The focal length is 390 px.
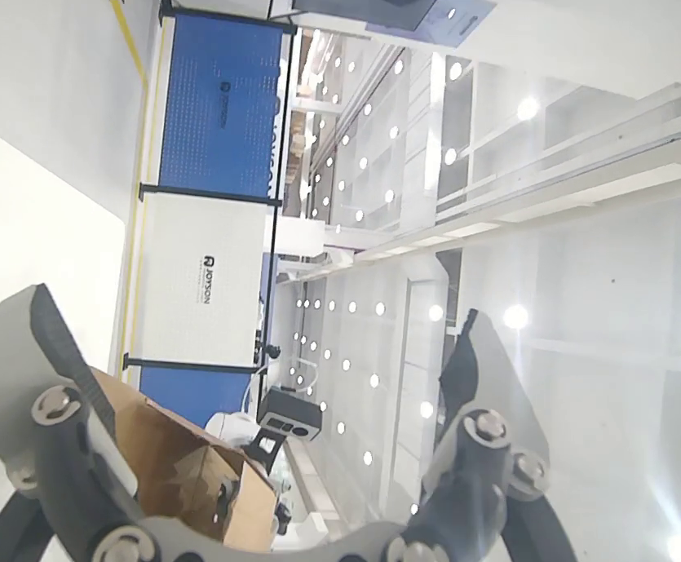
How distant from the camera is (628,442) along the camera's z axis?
159.10 inches

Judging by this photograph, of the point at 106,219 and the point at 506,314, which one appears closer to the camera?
the point at 106,219

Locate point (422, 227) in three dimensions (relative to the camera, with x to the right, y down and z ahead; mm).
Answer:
(1172, -774, 5956)

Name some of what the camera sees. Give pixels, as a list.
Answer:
- carton (182, 455)

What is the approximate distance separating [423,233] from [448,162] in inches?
40.70

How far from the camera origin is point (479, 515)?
0.069 metres

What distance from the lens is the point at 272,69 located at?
332.8cm

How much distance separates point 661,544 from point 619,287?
7.925ft

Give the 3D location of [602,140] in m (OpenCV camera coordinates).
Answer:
(2.692, -1.447, 4.442)

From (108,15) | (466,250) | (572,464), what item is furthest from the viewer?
(466,250)

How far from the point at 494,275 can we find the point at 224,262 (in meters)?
3.695

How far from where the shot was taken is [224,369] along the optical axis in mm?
3113

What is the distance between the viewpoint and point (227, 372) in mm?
3135

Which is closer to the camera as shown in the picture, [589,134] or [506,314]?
[589,134]

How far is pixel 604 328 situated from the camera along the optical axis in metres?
4.405

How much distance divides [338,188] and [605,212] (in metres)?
3.699

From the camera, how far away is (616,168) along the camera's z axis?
4224mm

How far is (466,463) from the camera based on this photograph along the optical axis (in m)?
0.077
